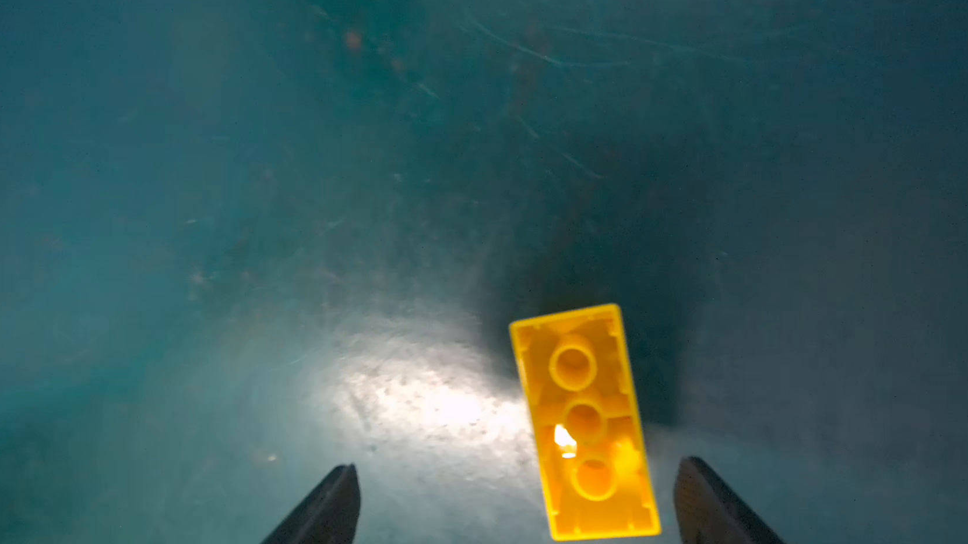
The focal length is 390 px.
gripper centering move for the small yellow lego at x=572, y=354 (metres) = right 0.017; up 0.014
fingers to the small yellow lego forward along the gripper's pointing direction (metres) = 0.036
